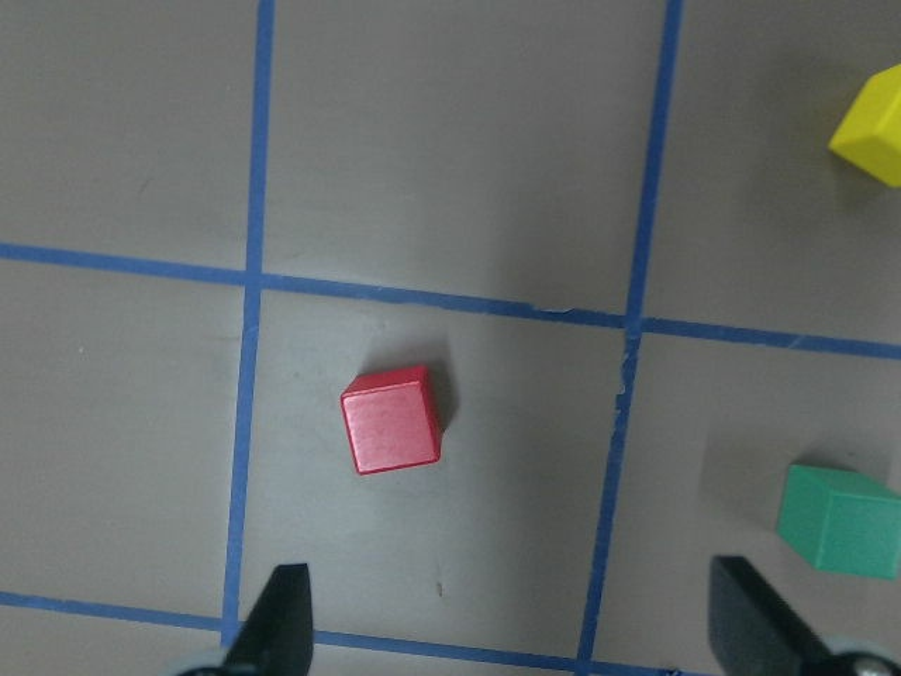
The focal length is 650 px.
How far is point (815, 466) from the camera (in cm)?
42.2
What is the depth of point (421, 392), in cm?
36.5
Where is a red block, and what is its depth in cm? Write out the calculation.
Position in the image: (389, 409)
Endpoints: (346, 429), (436, 411)
Size in pixels = √((436 - 346)² + (429 - 411)²) = 92 px
Physical size ≈ 5.1 cm
Depth = focal length · physical size / size in pixels = 650 · 5.1 / 92 = 36.0 cm
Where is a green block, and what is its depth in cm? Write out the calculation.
Position in the image: (839, 520)
Endpoints: (835, 570), (848, 472)
Size in pixels = √((848 - 835)² + (570 - 472)²) = 99 px
Physical size ≈ 5.9 cm
Depth = focal length · physical size / size in pixels = 650 · 5.9 / 99 = 38.7 cm
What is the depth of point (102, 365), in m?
0.41
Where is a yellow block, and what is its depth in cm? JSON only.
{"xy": [867, 134], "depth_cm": 35.3}
